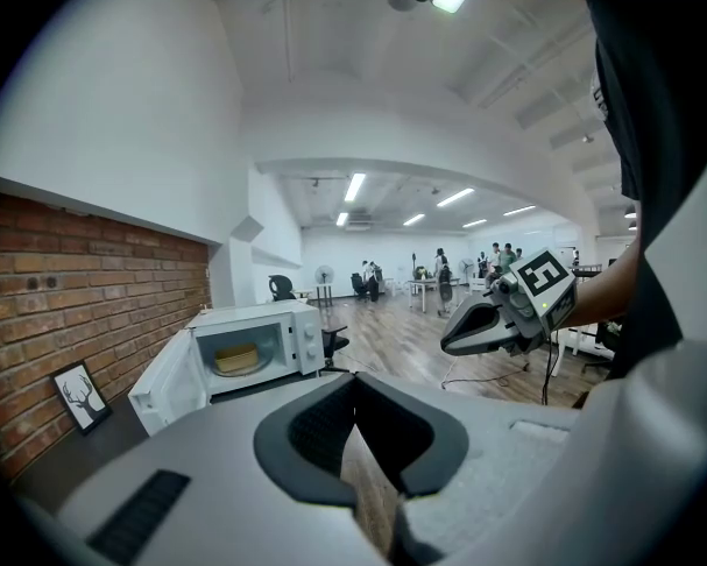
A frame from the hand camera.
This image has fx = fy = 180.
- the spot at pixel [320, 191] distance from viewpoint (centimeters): 377
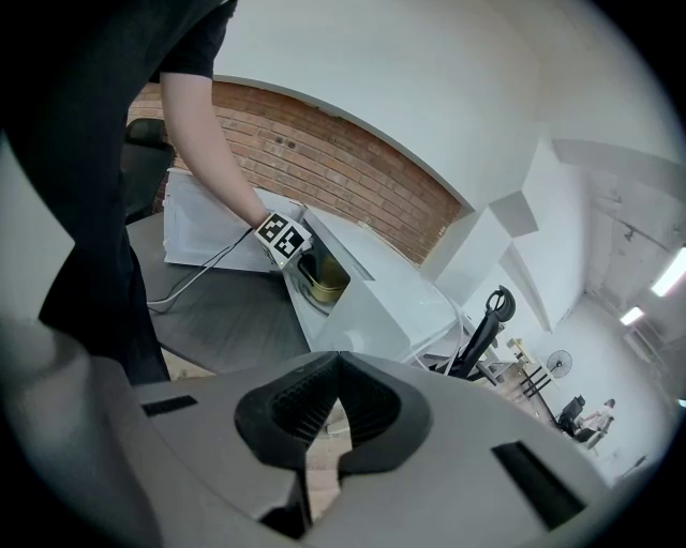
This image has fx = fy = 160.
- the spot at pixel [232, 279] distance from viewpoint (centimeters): 41
